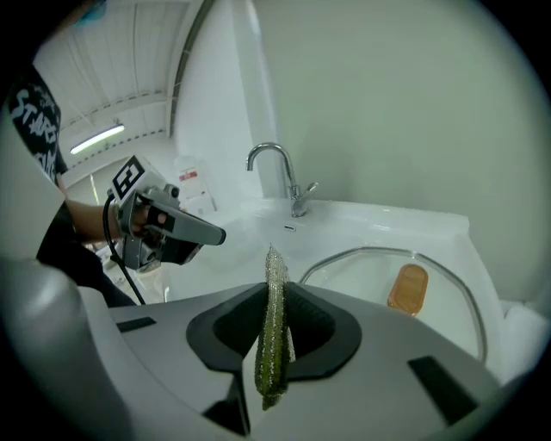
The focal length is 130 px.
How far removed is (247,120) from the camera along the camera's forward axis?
1.731 feet

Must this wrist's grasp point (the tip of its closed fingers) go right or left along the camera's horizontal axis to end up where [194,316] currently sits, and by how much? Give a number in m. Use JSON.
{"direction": "left", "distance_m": 0.034}

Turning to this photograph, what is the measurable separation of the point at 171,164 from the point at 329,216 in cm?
463.8

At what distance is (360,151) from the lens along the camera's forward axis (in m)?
0.40

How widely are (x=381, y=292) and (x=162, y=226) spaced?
339mm

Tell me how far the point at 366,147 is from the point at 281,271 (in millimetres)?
520

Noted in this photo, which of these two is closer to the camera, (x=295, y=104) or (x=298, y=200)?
(x=298, y=200)

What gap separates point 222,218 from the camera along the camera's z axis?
65.6 centimetres

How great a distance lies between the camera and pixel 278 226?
1.577 ft

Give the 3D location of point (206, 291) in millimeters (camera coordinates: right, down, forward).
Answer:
(-251, 258, 396)

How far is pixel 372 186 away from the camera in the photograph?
1.383 ft

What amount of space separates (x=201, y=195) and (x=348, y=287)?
1.56 meters

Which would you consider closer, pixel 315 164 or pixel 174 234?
pixel 174 234

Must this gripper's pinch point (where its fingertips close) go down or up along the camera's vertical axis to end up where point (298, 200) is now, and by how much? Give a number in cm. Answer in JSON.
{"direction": "up", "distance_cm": 10.9}

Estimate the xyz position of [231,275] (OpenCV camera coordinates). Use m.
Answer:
(-0.171, 0.211, 0.453)

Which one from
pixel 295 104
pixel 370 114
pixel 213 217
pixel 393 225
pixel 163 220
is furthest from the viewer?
pixel 213 217

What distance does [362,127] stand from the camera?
0.36 metres

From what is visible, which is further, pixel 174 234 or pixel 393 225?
pixel 393 225

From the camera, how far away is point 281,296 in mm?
100

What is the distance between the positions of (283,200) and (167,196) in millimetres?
454

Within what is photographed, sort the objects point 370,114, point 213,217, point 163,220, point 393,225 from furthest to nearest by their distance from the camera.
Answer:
point 213,217 → point 370,114 → point 393,225 → point 163,220

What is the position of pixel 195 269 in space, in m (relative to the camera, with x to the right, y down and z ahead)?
(-0.346, 0.211, 0.478)

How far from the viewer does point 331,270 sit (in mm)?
336

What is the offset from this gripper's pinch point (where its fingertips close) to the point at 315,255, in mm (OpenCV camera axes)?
(128, 59, 280)

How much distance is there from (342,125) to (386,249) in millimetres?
464

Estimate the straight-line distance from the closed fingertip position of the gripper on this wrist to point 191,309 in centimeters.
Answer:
6.5

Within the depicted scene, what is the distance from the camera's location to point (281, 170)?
0.70 meters
